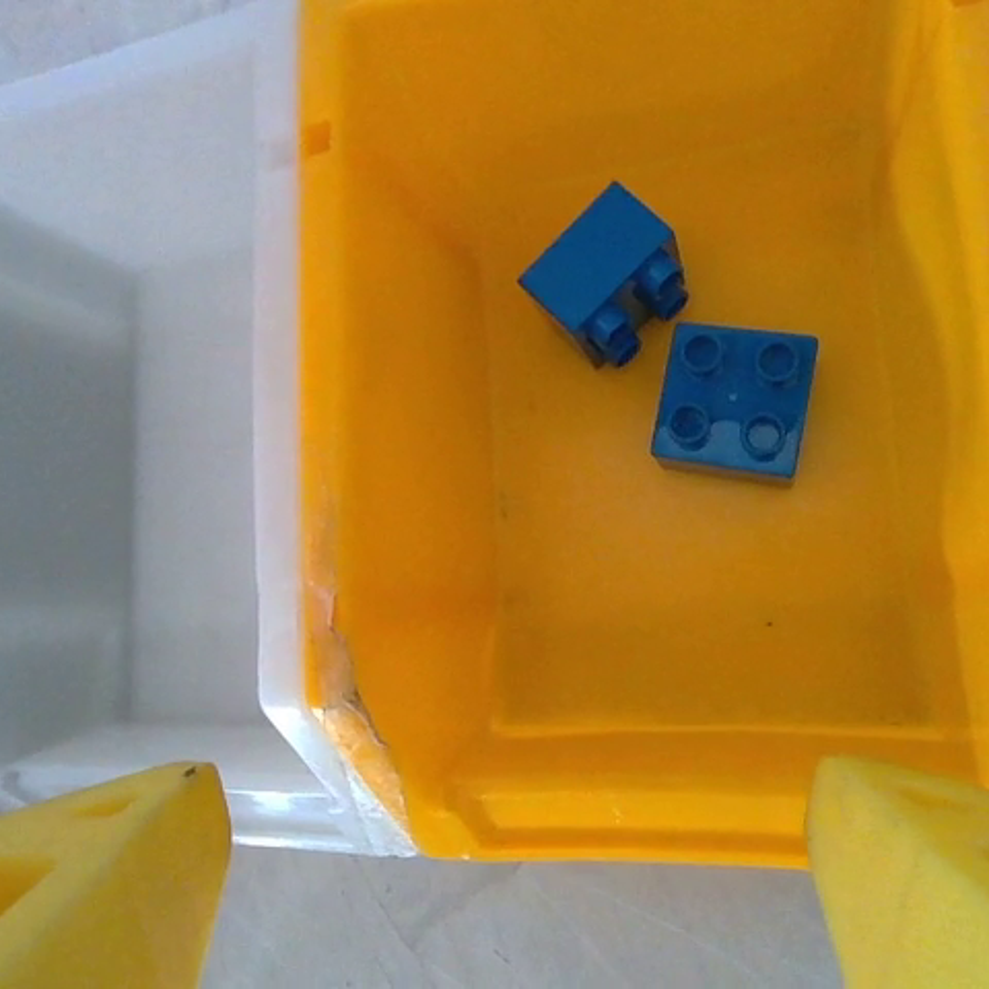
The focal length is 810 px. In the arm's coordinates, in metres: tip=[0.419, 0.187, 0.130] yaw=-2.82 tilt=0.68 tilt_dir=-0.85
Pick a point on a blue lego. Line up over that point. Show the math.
Blue lego: pixel (608, 277)
Where the gripper would land: (649, 711)
Offset right in the picture ≈ -0.001 m
Offset up in the picture ≈ 0.096 m
Picture right, in the arm's axes = (cos(yaw), sin(yaw)) = (cos(-2.82), sin(-2.82)) = (-0.949, -0.316)
Picture up, in the arm's axes = (-sin(yaw), cos(yaw)) = (0.316, -0.949)
Move = offset right · picture right + offset up · picture up = -0.001 · (-0.949, -0.316) + 0.096 · (0.316, -0.949) = (0.031, -0.091) m
Goal = tip + move = (0.419, 0.187) + (0.031, -0.091) = (0.450, 0.096) m
Length of the move = √(0.031² + (-0.091)²) = 0.096 m
Lined up before the move (within 0.02 m)? 0.096 ≥ 0.02, so no
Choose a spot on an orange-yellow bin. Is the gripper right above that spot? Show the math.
Orange-yellow bin: pixel (586, 650)
Where the gripper would land: (649, 711)
Offset right in the picture ≈ -0.015 m
Offset up in the picture ≈ 0.015 m
Picture right, in the arm's axes = (cos(yaw), sin(yaw)) = (cos(-2.82), sin(-2.82)) = (-0.949, -0.316)
Picture up, in the arm's axes = (-sin(yaw), cos(yaw)) = (0.316, -0.949)
Move = offset right · picture right + offset up · picture up = -0.015 · (-0.949, -0.316) + 0.015 · (0.316, -0.949) = (0.019, -0.009) m
Goal = tip + move = (0.419, 0.187) + (0.019, -0.009) = (0.438, 0.178) m
Length of the move = √(0.019² + (-0.009)²) = 0.021 m
Lined up (within 0.02 m)? 0.021 ≥ 0.02, so no
